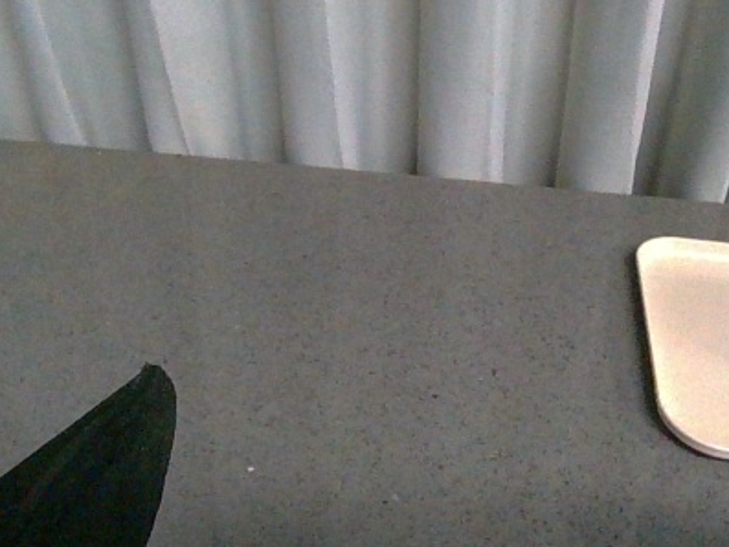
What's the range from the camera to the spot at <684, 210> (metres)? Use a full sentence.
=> The spot at <684, 210> appears at a camera distance of 0.643 metres.
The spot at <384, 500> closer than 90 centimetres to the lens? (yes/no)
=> Yes.
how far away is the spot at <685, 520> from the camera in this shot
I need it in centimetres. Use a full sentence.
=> The estimated depth of the spot at <685, 520> from the camera is 36.8 centimetres.
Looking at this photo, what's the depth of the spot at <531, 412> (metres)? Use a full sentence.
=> From the lens, the spot at <531, 412> is about 0.434 metres away.
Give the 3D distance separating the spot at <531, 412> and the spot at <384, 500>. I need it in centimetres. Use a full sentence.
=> The vector from the spot at <531, 412> to the spot at <384, 500> has a length of 10.7 centimetres.
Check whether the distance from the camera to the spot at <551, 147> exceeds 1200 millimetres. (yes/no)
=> No.
